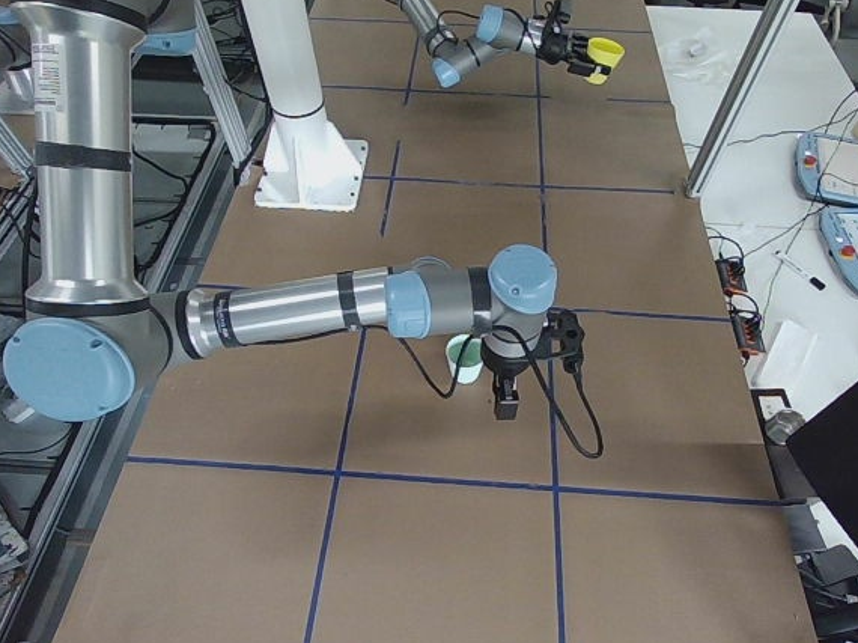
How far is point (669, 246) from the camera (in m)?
1.348
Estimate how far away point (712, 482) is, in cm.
101.3
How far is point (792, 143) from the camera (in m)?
1.717
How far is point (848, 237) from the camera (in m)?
1.468
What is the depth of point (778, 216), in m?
1.559
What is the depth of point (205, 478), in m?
1.016
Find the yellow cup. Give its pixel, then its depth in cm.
(599, 48), 132.3 cm
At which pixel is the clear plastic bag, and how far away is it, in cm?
(691, 54), 196.0 cm
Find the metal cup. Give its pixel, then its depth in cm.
(783, 422), 109.8 cm
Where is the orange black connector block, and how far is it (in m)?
(745, 315), 1.294 m
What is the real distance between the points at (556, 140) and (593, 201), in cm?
24.8
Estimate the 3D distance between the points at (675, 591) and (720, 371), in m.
0.455
